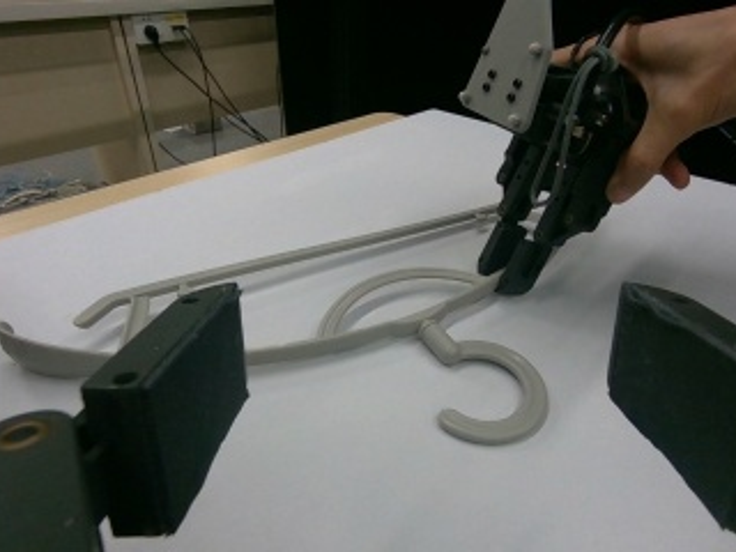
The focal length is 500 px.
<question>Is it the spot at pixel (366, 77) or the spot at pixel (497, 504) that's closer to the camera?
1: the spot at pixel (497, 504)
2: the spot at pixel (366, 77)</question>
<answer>1</answer>
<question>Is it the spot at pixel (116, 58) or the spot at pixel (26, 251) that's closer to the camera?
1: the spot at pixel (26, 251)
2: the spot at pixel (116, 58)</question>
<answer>1</answer>
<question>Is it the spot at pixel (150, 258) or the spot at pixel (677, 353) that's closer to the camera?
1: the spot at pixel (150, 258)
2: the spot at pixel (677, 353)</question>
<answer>2</answer>
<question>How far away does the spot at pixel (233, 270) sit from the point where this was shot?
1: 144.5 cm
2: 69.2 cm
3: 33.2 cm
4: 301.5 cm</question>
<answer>3</answer>
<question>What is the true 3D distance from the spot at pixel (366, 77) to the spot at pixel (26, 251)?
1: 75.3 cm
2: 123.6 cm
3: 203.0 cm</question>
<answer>2</answer>
